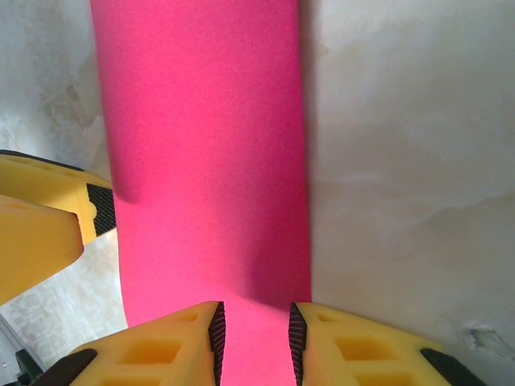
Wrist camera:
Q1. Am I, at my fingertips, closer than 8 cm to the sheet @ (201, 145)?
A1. yes

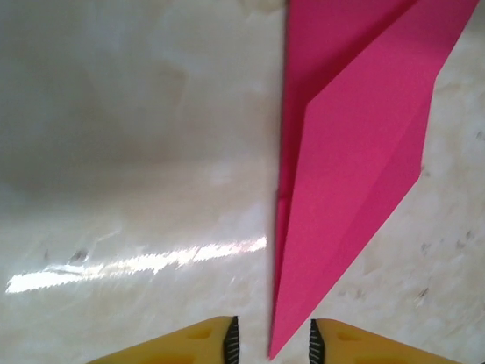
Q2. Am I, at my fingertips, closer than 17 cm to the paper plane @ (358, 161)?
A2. yes

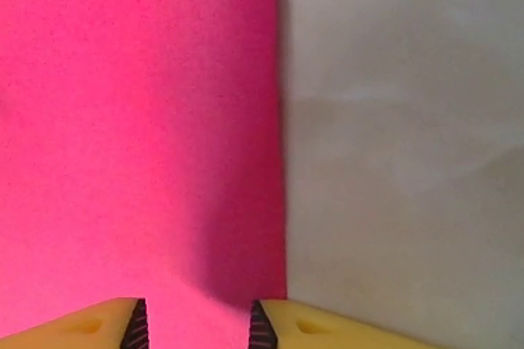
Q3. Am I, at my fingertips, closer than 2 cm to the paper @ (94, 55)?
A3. no

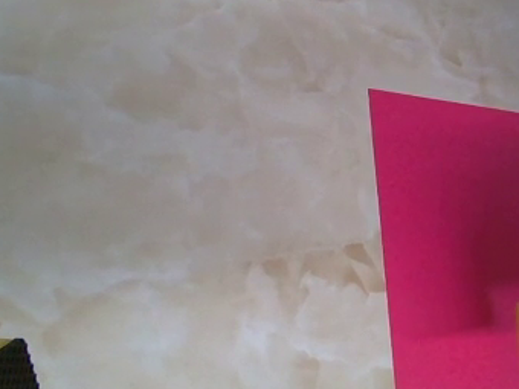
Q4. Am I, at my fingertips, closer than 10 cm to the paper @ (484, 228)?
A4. no

